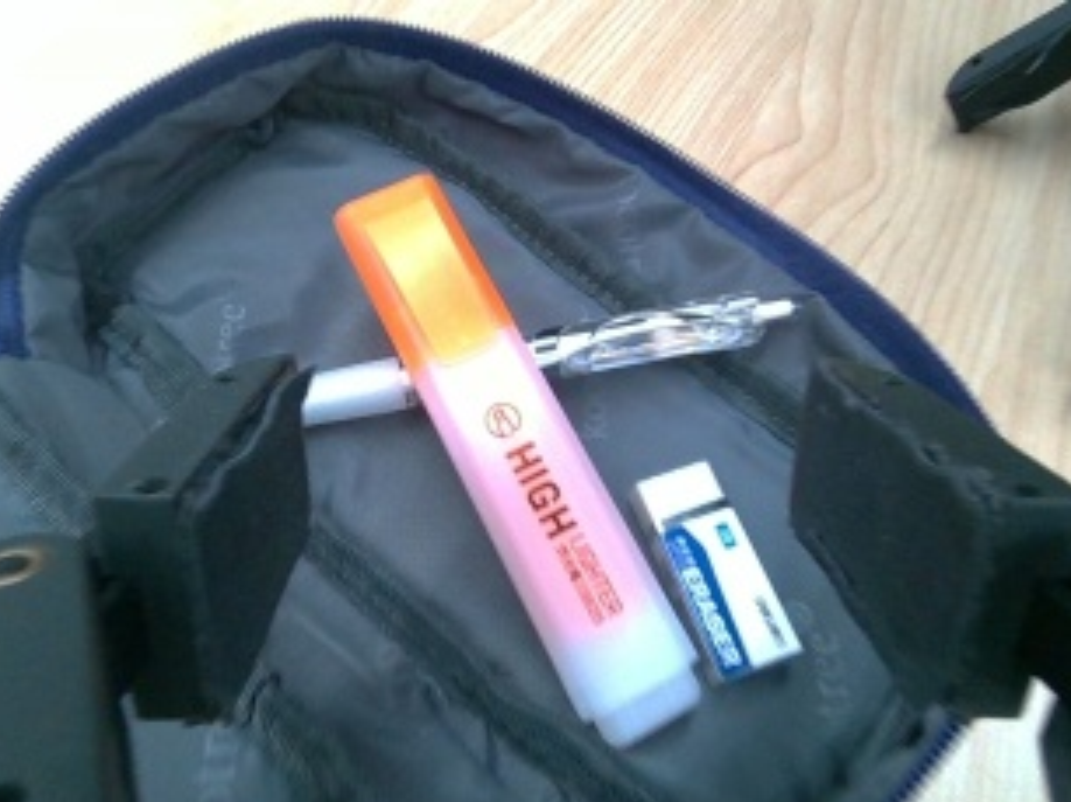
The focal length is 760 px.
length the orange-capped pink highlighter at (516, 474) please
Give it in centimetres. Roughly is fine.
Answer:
Approximately 12cm.
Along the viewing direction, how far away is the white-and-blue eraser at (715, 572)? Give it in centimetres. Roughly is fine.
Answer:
Approximately 15cm.
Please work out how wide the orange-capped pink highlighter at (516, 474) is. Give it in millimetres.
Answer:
Approximately 24mm.
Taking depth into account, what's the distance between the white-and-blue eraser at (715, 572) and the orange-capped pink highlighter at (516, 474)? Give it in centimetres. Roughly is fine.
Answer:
Approximately 5cm.
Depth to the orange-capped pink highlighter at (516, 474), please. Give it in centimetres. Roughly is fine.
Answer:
Approximately 15cm.
